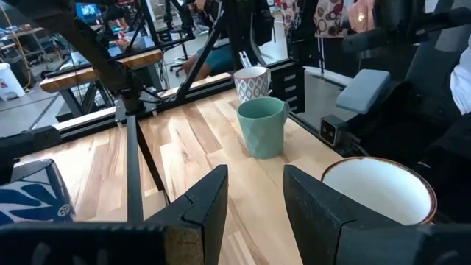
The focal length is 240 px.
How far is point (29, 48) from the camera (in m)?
4.847
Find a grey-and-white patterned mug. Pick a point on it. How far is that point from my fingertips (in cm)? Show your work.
Where the fingertips would meet: pixel (259, 176), depth ≈ 11.0 cm
Grey-and-white patterned mug: pixel (252, 76), depth ≈ 57.1 cm
Forward = object depth − fingertip depth = 57.1 − 11.0 = 46.1 cm
Right of the fingertips ≈ 2.8 cm
Down from the fingertips ≈ -15.7 cm
Distance = √(forward² + right² + down²) = √(46.1² + 2.8² + (-15.7)²) = 48.8 cm
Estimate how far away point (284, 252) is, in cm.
30.5
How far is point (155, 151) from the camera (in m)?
0.570
